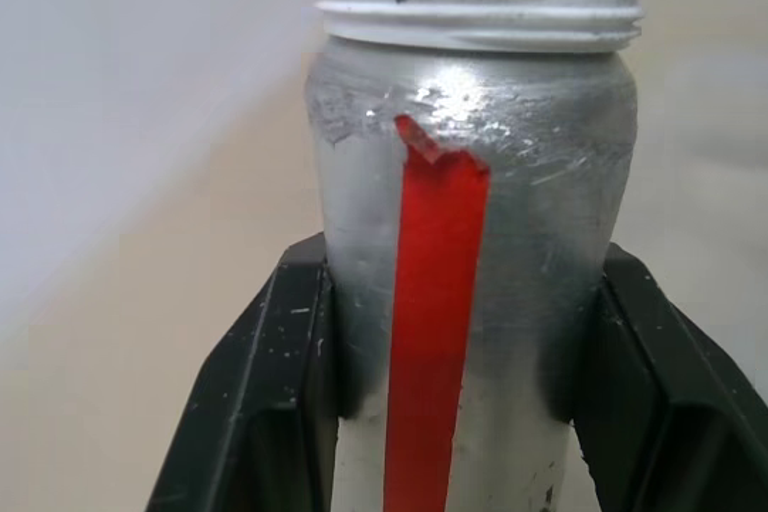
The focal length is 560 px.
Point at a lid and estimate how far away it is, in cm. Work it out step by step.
Pixel: (507, 9)
Opposite edges: (319, 1), (642, 14)
Size in pixels = √((642 - 319)² + (14 - 1)²) = 323 px
Actual size ≈ 3.7 cm
Distance = focal length × actual size / size in pixels = 560 × 3.7 / 323 = 6.4 cm
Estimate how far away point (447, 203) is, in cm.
6.1
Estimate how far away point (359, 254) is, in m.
0.070
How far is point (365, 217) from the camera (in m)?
0.067
